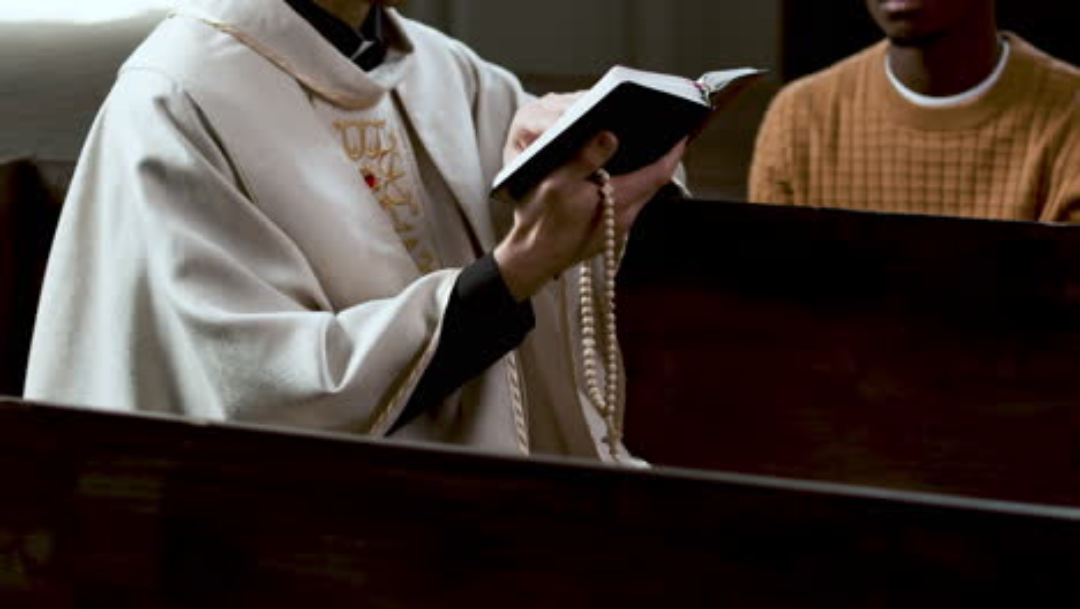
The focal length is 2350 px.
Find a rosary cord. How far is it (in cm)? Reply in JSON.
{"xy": [610, 324], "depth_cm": 283.4}
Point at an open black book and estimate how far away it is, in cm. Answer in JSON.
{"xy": [628, 118], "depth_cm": 250.6}
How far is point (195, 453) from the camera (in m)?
2.284
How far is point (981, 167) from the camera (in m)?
3.865
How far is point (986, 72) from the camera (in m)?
3.935
